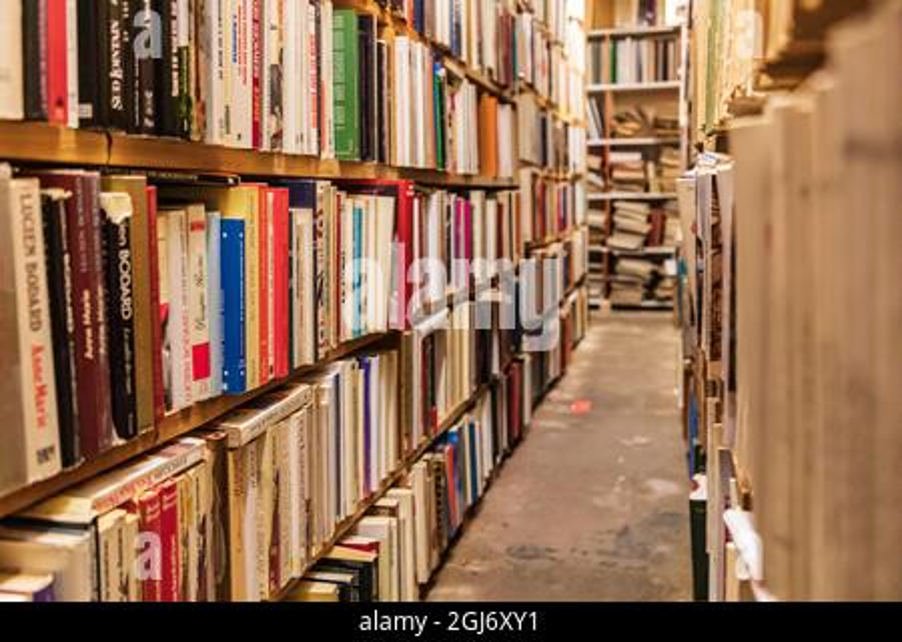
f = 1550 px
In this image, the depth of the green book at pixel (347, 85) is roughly 2.10 m.
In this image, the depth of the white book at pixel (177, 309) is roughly 1.64 m.
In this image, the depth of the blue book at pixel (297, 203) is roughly 1.93 m.
